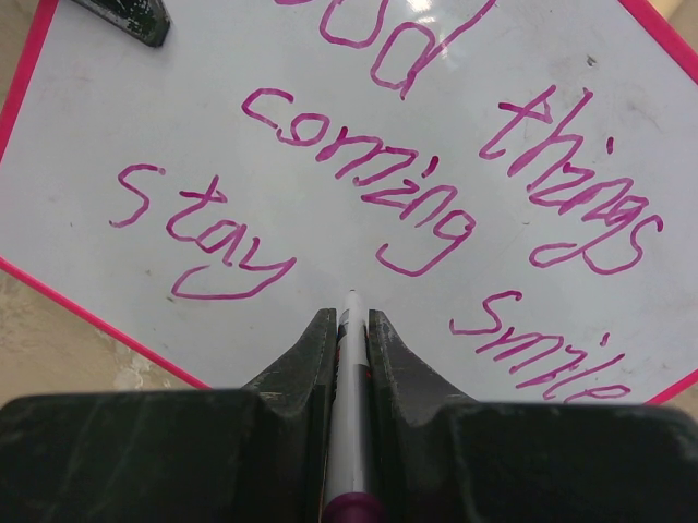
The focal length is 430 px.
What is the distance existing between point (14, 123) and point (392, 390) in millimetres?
207

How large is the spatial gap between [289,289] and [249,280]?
0.065 feet

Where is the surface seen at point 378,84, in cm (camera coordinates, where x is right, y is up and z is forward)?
(0.8, 7.2, 16.8)

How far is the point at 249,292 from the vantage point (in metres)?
0.208

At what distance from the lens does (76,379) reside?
27.1 centimetres

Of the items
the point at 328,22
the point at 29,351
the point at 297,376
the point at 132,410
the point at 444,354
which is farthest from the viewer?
the point at 29,351

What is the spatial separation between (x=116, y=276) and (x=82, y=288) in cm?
2.3

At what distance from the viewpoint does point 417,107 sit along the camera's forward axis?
0.170 meters

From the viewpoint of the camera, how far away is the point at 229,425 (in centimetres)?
3.3

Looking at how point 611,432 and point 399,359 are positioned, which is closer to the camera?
point 611,432

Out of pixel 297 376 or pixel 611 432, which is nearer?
pixel 611 432

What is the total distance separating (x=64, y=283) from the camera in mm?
223

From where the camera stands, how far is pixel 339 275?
19.7cm

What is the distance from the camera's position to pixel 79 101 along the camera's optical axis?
18.1cm

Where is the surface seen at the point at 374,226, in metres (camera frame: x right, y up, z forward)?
(0.007, 0.018, 0.186)

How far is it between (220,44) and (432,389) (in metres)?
0.156

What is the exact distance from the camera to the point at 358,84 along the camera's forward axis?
169mm

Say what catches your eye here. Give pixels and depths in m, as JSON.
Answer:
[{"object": "white marker", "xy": [349, 371], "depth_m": 0.104}]
